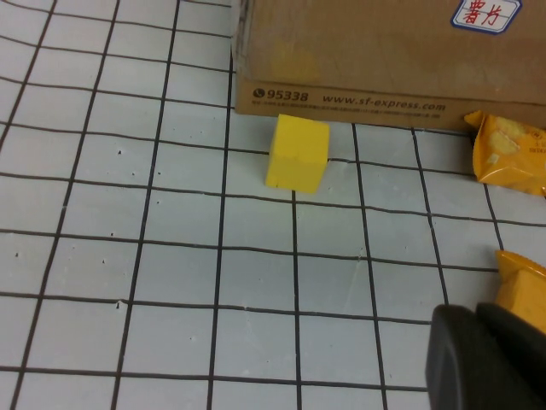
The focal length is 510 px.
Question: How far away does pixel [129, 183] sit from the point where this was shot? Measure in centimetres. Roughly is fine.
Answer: Around 34 centimetres.

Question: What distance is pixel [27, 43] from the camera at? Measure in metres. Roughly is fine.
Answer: Roughly 0.40 metres.

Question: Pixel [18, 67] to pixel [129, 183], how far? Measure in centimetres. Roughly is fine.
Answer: I get 13 centimetres.

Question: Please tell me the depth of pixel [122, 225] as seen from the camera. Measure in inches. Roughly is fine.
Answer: Estimated at 13 inches.

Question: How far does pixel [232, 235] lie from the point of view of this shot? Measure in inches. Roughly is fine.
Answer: Around 13 inches.

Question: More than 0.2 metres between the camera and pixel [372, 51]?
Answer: yes

